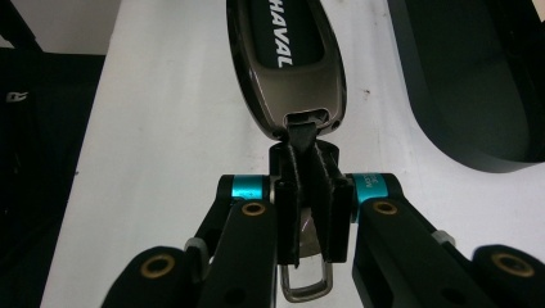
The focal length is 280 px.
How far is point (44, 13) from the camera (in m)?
1.063
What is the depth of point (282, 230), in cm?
8.0
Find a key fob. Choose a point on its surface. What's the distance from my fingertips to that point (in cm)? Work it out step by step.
Where the fingertips would meet: at (294, 169), depth ~ 11.2 cm
Key fob: at (284, 48), depth ~ 9.1 cm
Forward = object depth - fingertip depth = 9.1 - 11.2 = -2.1 cm
Right of the fingertips ~ -0.5 cm
Down from the fingertips ~ -4.1 cm
Straight-line distance = sqrt(forward**2 + right**2 + down**2) = sqrt((-2.1)**2 + (-0.5)**2 + (-4.1)**2) = 4.6 cm
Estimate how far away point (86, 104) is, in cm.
43.9
